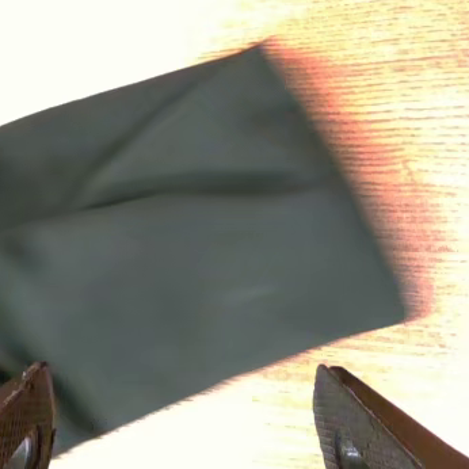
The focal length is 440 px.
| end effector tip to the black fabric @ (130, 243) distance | 13 cm |
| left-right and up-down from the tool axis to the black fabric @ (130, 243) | left by 3 cm; down by 3 cm |
